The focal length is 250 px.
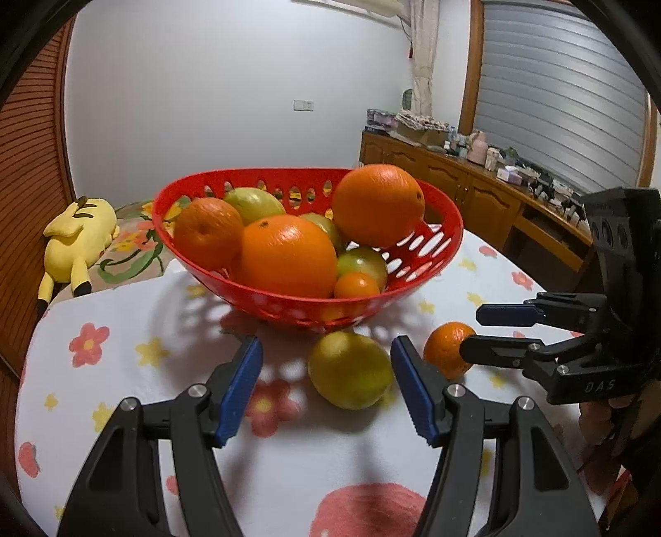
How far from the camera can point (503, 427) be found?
55 millimetres

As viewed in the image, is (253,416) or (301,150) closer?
(253,416)

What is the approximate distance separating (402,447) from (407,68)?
2.758 metres

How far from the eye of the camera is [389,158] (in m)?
1.869

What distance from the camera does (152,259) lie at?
2.244 ft

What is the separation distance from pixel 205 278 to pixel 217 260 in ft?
0.092

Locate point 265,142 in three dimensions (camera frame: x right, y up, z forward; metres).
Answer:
(-0.498, 1.044, 1.785)

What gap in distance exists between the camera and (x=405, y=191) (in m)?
0.189

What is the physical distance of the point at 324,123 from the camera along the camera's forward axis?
188.5cm

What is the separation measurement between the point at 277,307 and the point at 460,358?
13.0cm

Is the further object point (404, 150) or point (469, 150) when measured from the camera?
point (404, 150)

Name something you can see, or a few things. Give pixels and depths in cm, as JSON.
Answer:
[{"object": "green-yellow fruit", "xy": [350, 370], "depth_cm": 13.5}, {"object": "flowered bench", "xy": [123, 371], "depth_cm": 14.2}]

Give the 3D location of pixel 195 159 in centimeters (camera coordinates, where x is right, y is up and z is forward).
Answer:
(-101.2, 86.7, 160.2)

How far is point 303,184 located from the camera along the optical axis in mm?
294

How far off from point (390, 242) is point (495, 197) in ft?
4.395

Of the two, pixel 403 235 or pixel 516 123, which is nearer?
pixel 403 235

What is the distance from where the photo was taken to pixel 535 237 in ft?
3.196

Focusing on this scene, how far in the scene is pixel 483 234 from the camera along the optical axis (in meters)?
1.288
